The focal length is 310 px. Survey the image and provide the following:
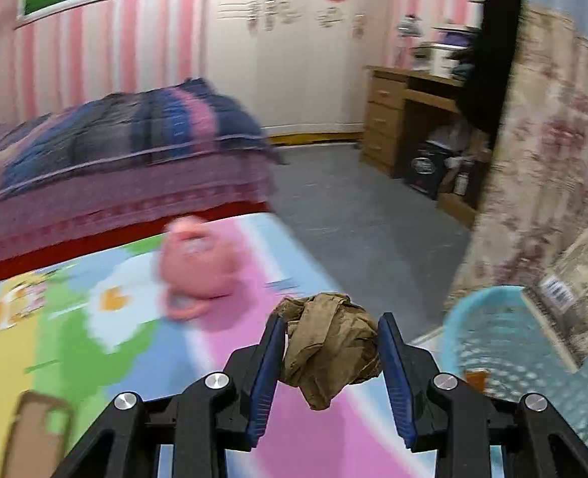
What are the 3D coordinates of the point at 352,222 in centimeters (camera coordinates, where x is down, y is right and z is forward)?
(-7.8, 27.9, 148.1)

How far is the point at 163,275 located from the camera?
0.295 metres

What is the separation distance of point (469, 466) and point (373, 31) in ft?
9.776

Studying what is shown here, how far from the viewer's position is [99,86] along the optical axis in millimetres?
2152

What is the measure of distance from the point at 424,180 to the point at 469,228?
462 mm

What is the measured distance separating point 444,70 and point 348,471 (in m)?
2.151

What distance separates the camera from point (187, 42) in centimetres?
228.5

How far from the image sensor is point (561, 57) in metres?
0.389

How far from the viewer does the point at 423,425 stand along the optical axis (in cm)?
5.9

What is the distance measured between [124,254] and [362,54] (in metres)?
2.677

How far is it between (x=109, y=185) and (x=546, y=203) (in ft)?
4.277

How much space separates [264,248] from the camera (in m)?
0.396

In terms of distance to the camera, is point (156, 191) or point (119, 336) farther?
point (156, 191)

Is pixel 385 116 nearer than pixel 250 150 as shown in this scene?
No

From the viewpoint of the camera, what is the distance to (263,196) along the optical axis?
107.0cm

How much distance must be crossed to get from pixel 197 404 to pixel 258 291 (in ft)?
0.873

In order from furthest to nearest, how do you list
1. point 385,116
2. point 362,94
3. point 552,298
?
point 362,94, point 385,116, point 552,298

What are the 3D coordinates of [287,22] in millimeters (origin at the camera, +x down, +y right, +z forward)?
(-1678, -99, 1999)

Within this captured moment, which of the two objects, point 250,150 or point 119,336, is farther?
point 250,150

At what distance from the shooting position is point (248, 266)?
0.366 m

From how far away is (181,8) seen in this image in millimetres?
2077

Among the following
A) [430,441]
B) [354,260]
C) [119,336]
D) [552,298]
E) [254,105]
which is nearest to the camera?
[430,441]

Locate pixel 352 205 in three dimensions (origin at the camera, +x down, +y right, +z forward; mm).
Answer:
(-181, 308, 1635)
